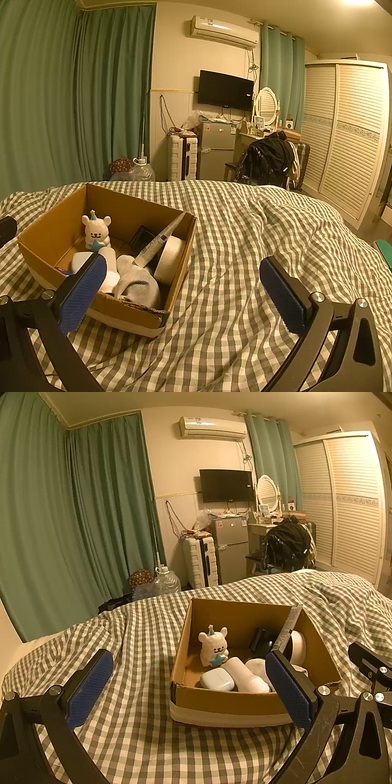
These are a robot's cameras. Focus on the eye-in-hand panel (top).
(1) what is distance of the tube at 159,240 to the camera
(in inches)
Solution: 10.8 inches
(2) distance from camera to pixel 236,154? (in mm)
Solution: 2138 millimetres
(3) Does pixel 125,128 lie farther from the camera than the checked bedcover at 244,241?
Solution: yes
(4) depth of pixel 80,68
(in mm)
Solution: 1478 millimetres
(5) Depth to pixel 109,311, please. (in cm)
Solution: 16.1 centimetres
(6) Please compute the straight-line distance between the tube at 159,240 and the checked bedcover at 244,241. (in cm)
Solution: 20.0 centimetres
